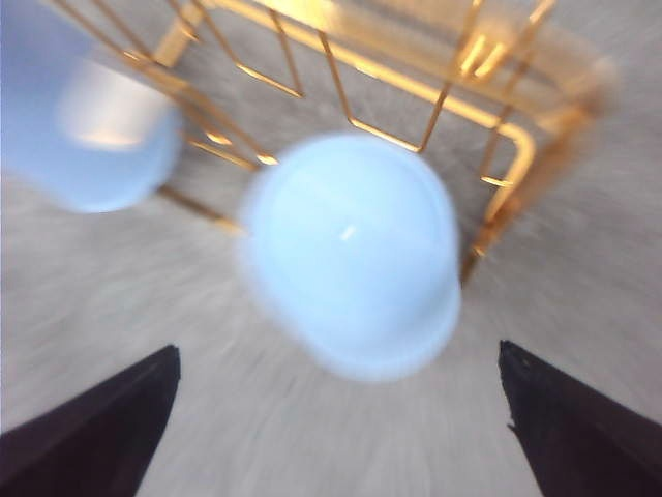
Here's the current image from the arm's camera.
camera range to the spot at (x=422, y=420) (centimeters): 25.4
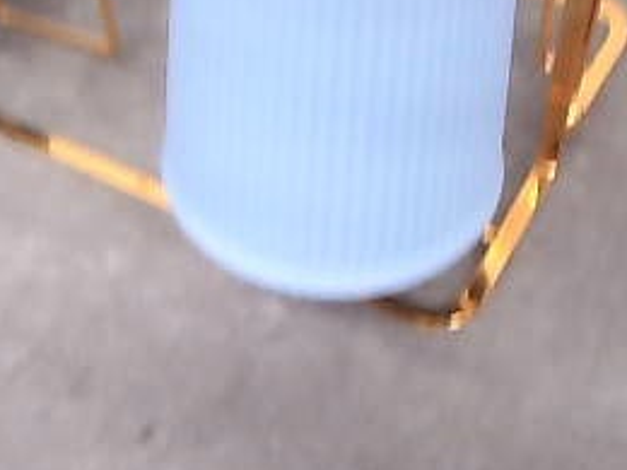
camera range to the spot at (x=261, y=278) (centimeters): 24.8
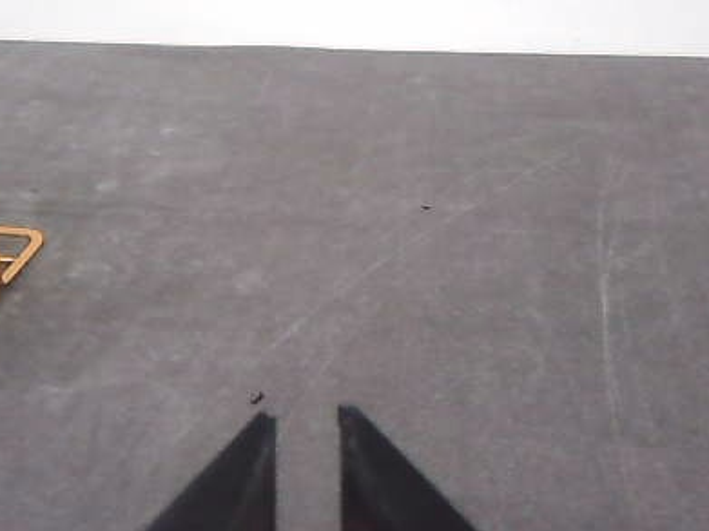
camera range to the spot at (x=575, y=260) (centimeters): 41.7
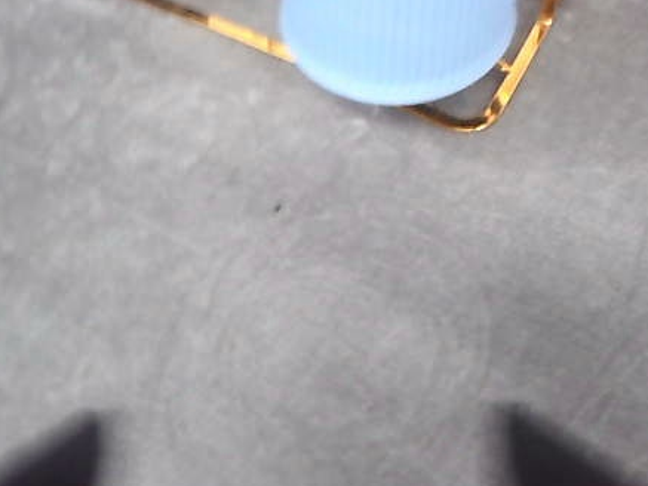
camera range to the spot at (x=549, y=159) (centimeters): 25.9
